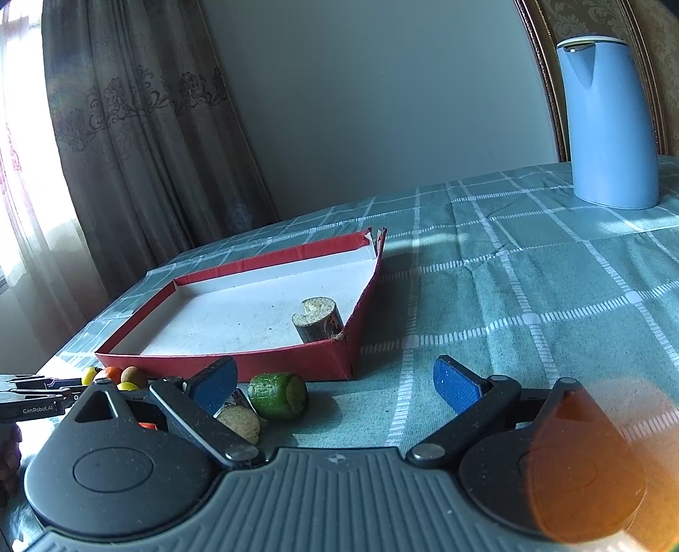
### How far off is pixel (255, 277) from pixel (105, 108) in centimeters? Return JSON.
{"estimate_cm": 95.6}

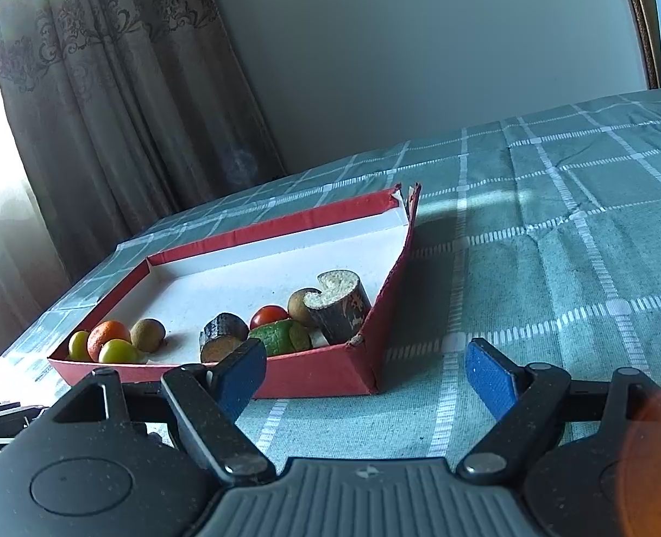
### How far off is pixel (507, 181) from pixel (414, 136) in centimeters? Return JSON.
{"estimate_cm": 87.1}

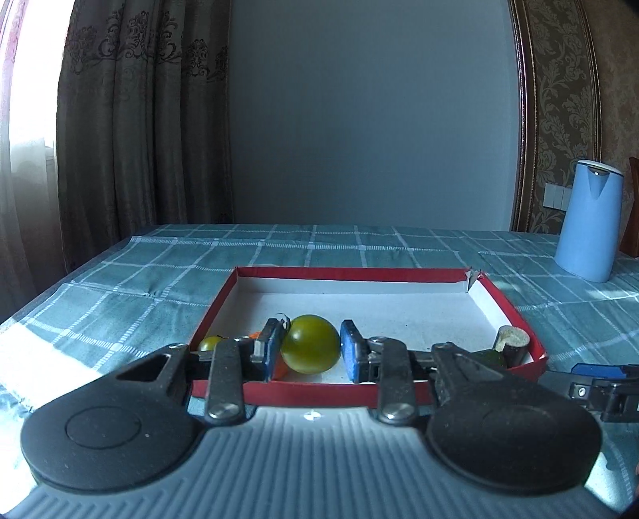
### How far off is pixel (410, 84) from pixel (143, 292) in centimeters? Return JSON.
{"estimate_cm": 112.9}

